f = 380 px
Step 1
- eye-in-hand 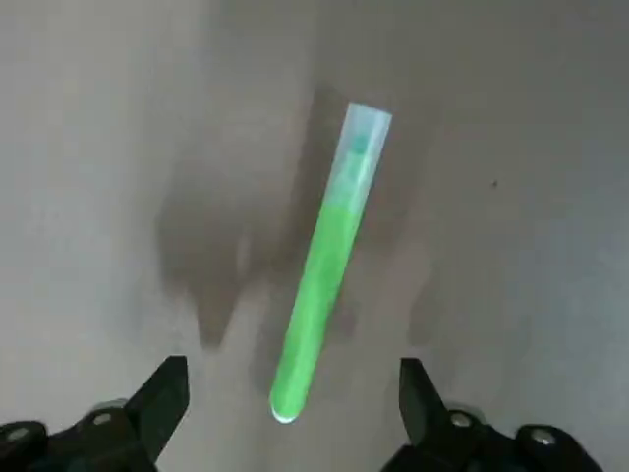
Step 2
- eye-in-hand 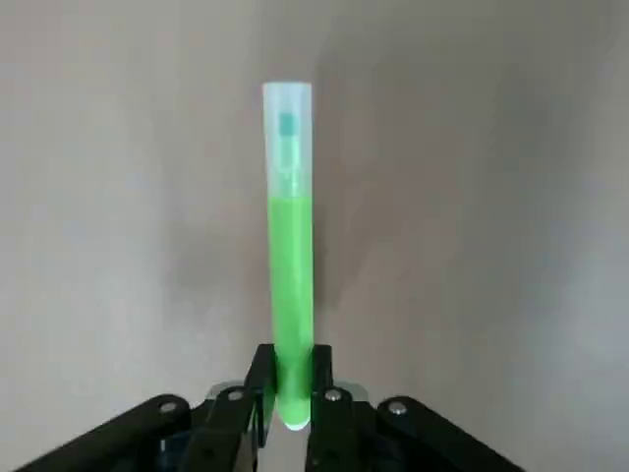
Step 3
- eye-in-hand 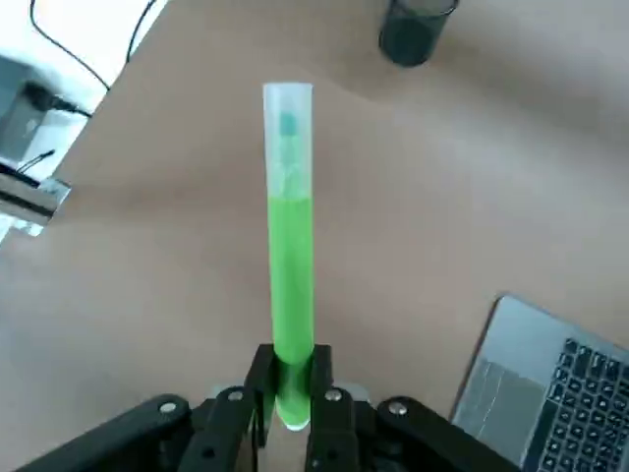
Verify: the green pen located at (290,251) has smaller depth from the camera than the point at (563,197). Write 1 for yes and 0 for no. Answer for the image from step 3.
1
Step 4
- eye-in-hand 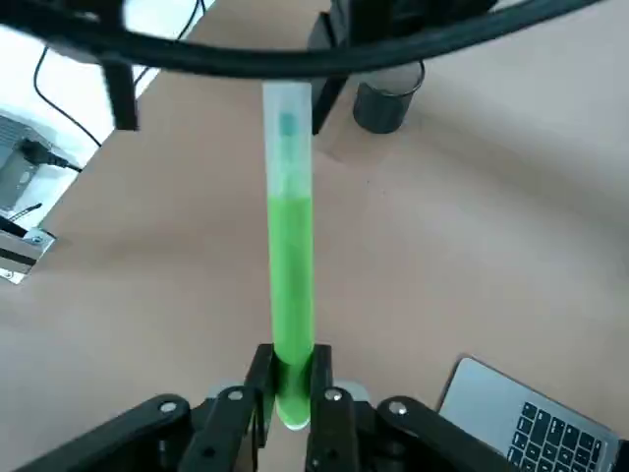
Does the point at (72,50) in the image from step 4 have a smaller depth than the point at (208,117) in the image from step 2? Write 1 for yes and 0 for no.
1
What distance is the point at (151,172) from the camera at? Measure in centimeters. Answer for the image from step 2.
19.2
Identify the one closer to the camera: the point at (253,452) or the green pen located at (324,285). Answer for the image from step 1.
green pen located at (324,285)
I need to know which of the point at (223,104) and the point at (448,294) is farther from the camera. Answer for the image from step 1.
point at (448,294)
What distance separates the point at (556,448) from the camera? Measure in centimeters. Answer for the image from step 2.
23.4
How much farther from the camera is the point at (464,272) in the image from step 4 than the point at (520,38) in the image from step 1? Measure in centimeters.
40.7
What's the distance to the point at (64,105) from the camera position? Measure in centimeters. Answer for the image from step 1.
13.2
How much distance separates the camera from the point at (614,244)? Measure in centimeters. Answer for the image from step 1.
14.6
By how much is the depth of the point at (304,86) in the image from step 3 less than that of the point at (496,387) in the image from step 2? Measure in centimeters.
11.4
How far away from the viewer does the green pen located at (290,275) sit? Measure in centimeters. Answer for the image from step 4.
12.7
